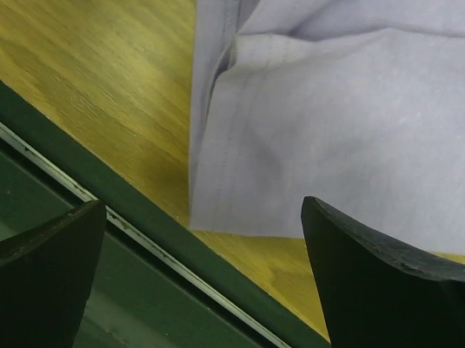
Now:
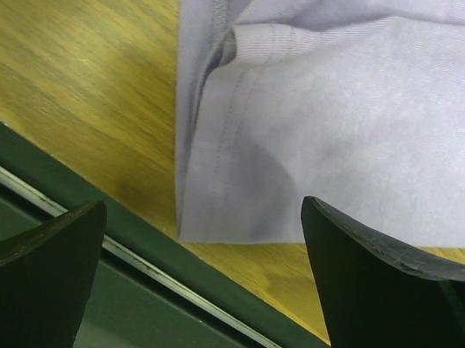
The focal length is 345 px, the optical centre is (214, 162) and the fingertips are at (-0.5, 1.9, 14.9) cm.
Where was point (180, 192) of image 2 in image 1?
[191, 184]
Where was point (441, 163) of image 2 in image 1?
[442, 169]
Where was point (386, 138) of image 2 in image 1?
[385, 142]
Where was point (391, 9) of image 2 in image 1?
[388, 22]
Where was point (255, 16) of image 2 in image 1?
[255, 27]
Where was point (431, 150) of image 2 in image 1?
[431, 156]
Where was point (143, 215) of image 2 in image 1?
[160, 204]
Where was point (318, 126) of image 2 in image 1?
[319, 128]
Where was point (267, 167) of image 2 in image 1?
[271, 164]
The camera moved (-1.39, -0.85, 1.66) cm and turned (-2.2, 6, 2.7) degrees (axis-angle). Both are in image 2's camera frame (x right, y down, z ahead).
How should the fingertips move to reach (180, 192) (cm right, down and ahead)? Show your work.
Match in image 1: (191, 184)
Lens distortion: small
Corrected for the turn = (191, 184) rotated by (2.2, -6, -2.7) degrees = (155, 173)
Disparity in x = 155 - 180 = -25 px
Pixels from centre = 155 - 214 = -59 px
Depth = (focal length · move right - pixels from centre · move ahead) / disparity = (345 · (-1.39) - (-59) · 1.66) / (-25) = (-479.55 - (-97.94)) / (-25) = -381.61 / (-25) = 15.3 cm
Right of the camera = (x - centre x) · depth / focal length = (180 - 214) · 15.3 / 345 = -1.5 cm
Down from the camera = (y - centre y) · depth / focal length = (192 - 162) · 15.3 / 345 = 1.3 cm
From the fingertips = (right, down, depth) - fingertips = (-1.5, 1.3, 15.3) - (-0.5, 1.9, 14.9) = (-1.0, -0.6, 0.4) cm
Is that point where the fingertips would close? maybe
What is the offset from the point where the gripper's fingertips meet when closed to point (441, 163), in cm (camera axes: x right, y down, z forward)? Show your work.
Match in image 1: (442, 169)
Lens distortion: small
Corrected for the turn = (442, 169) rotated by (2.2, -6, -2.7) degrees = (393, 146)
Disparity in x = 393 - 441 = -48 px
Pixels from centre = 393 - 214 = 179 px
Depth = (focal length · move right - pixels from centre · move ahead) / disparity = (345 · (-1.39) - 179 · 1.66) / (-48) = (-479.55 - 297.14) / (-48) = -776.69 / (-48) = 16.2 cm
Right of the camera = (x - centre x) · depth / focal length = (441 - 214) · 16.2 / 345 = 10.7 cm
Down from the camera = (y - centre y) · depth / focal length = (163 - 162) · 16.2 / 345 = 0.0 cm
From the fingertips = (right, down, depth) - fingertips = (10.7, 0.0, 16.2) - (-0.5, 1.9, 14.9) = (11.2, -1.9, 1.3) cm
Is that point where the fingertips would close? no
